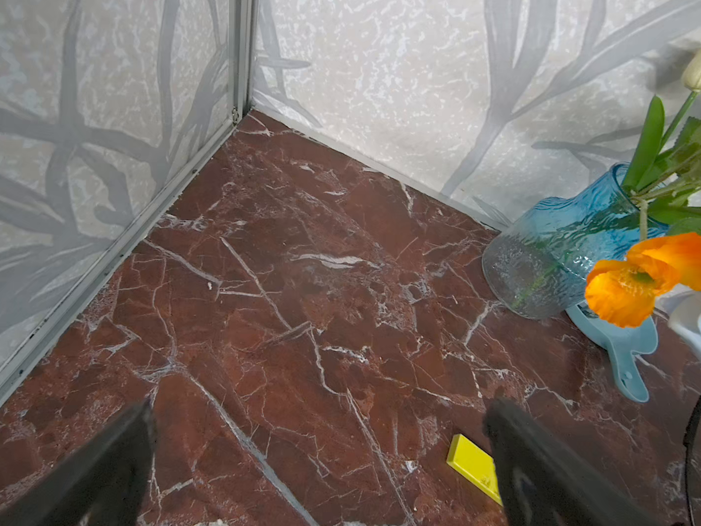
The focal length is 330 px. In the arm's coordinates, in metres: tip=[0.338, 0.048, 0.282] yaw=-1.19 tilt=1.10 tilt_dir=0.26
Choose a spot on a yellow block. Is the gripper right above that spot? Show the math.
Yellow block: at (470, 460)
Spot straight below the gripper: (250, 462)
Error right in the image ≈ 0.226 m
Error up in the image ≈ 0.003 m
Image right, in the arm's axes = (cos(yaw), sin(yaw)) = (cos(-1.19), sin(-1.19)) = (0.372, -0.928)
Image up, in the arm's axes = (-sin(yaw), cos(yaw)) = (0.928, 0.372)
Move = error right × image right + error up × image up = 0.226 × (0.372, -0.928) + 0.003 × (0.928, 0.372) = (0.087, -0.209) m
New position = tip + move = (0.338, 0.048) + (0.087, -0.209) = (0.425, -0.161) m
Length of the move = √(0.087² + (-0.209)²) = 0.226 m
Lined up (within 0.02 m)? 0.226 ≥ 0.02, so no
